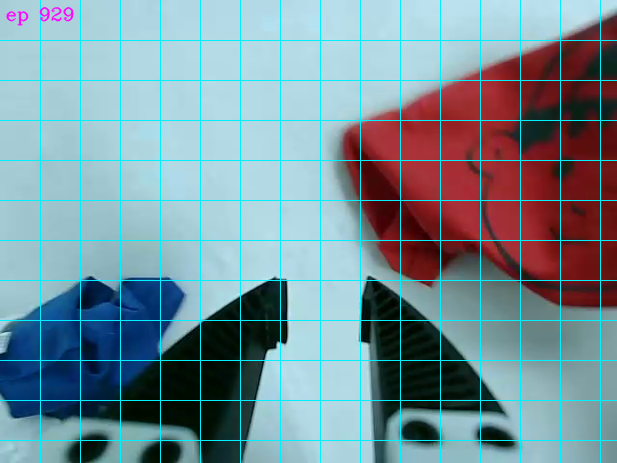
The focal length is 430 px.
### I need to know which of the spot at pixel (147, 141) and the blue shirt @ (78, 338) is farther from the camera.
the spot at pixel (147, 141)

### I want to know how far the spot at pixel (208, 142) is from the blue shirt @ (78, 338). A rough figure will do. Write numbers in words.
fifteen centimetres

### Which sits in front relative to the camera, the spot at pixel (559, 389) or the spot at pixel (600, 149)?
the spot at pixel (600, 149)

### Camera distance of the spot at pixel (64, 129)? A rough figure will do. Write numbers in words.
thirty-three centimetres

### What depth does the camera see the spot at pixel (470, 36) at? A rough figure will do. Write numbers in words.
twenty-eight centimetres

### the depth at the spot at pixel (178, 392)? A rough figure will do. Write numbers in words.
nine centimetres

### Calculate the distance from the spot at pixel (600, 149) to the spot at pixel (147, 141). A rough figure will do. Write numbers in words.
twenty-eight centimetres

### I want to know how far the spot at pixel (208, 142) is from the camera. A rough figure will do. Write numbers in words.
thirty-one centimetres

